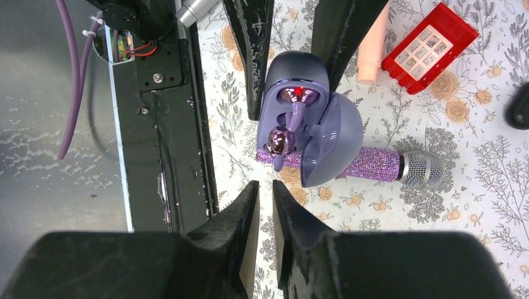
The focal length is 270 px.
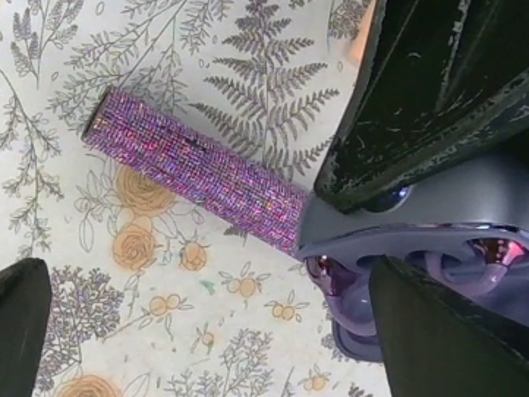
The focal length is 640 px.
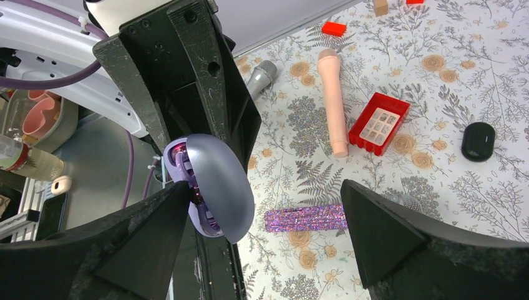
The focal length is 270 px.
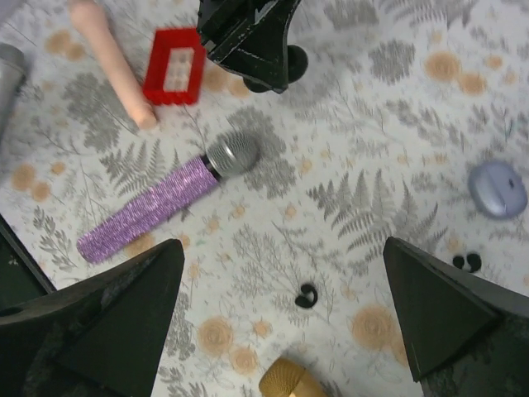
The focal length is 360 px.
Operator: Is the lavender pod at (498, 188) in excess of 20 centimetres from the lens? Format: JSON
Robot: {"result": true}
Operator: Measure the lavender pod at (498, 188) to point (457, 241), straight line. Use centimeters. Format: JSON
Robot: {"result_cm": 6.7}
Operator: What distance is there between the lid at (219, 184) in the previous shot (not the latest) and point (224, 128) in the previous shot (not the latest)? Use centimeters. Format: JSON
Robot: {"result_cm": 4.9}
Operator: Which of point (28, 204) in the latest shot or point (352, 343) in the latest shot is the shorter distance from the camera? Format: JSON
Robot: {"result": "point (352, 343) in the latest shot"}
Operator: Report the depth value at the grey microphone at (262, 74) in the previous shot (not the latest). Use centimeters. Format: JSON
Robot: {"result_cm": 59.2}
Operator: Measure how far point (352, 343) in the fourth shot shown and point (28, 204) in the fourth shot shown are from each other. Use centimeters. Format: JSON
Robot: {"result_cm": 45.9}
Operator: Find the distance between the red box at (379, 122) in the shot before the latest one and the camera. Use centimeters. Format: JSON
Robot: {"result_cm": 49.4}
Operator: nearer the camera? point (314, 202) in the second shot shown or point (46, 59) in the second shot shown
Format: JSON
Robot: {"result": "point (314, 202) in the second shot shown"}
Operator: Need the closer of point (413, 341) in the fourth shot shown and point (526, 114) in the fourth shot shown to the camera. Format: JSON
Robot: {"result": "point (413, 341) in the fourth shot shown"}
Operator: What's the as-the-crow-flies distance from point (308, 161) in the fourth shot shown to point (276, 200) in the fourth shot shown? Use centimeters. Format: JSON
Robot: {"result_cm": 6.0}
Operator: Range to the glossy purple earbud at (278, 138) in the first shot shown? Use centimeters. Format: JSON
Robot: {"result_cm": 12.6}
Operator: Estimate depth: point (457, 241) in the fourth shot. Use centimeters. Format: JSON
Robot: {"result_cm": 36.4}
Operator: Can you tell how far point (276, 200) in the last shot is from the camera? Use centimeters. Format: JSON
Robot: {"result_cm": 42.3}
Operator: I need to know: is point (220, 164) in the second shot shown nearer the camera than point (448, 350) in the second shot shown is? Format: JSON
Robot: {"result": false}
